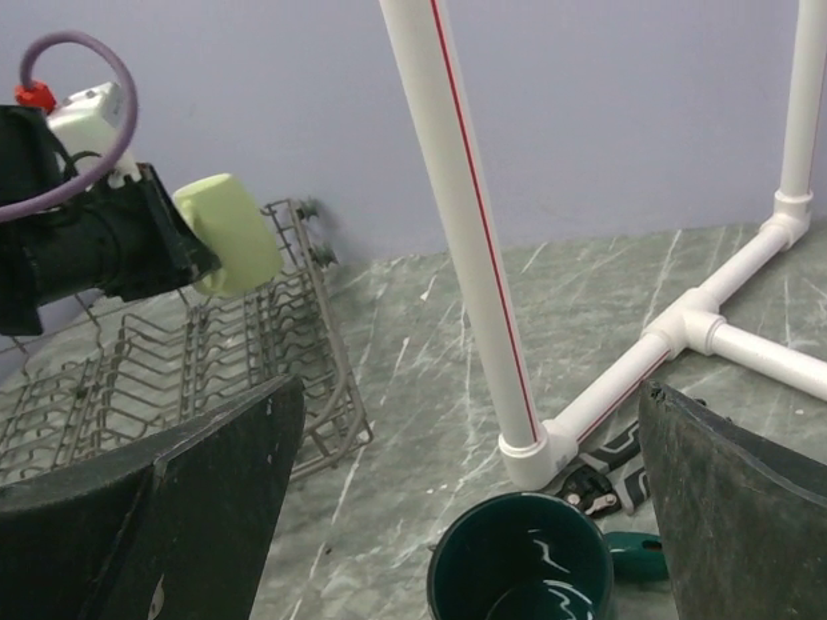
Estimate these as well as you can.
(1) Where does the dark teal mug at (519,572) sit laterally compared with the fingertips, in cm? Digits only. Positive means right.
Solution: +2.3
